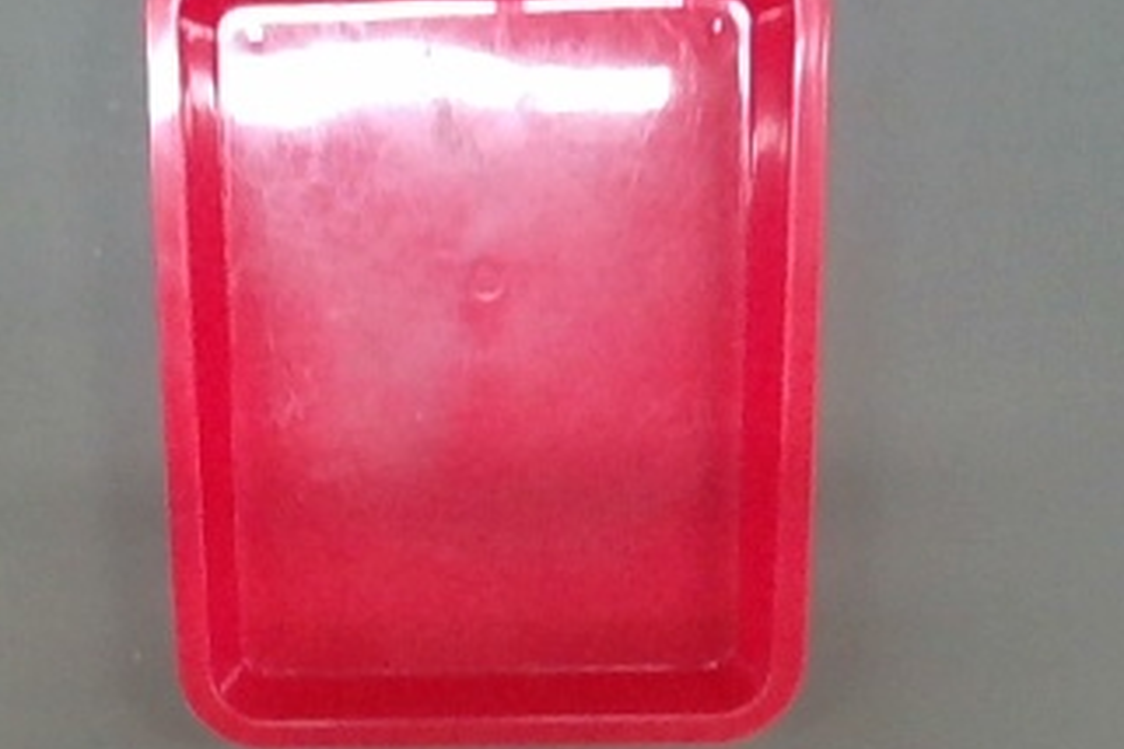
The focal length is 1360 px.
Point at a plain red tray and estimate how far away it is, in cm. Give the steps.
Pixel: (488, 348)
Opposite edges: (163, 338), (818, 328)
Apparent size = √((818 − 163)² + (338 − 328)²) = 655 px
True size ≈ 26.2 cm
Depth = focal length × true size ÷ apparent size = 1360 × 26.2 ÷ 655 = 54.4 cm
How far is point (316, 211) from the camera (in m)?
0.56
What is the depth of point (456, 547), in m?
0.59
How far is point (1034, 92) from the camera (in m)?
0.55
